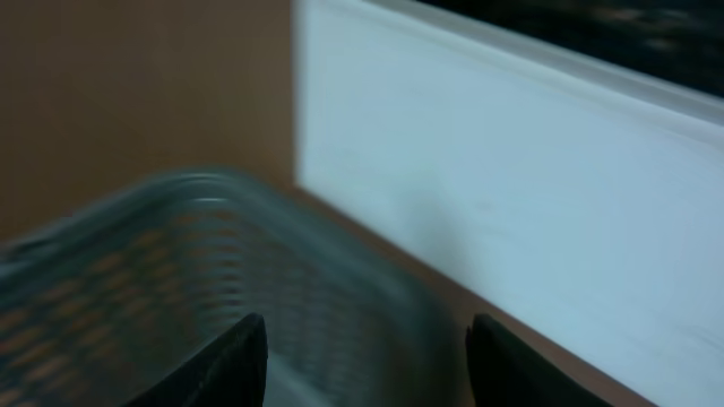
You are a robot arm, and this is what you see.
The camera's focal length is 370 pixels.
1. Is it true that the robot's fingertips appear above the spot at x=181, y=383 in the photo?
Yes.
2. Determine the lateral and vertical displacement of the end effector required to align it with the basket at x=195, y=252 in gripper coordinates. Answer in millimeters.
Aligning the claw with the basket at x=195, y=252 in the gripper's own frame takes 173 millimeters to the left and 136 millimeters down.
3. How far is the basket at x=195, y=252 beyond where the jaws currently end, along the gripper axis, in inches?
The along-axis distance from the fingertips to the basket at x=195, y=252 works out to 9.5 inches.
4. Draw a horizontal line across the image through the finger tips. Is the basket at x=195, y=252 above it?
Yes.
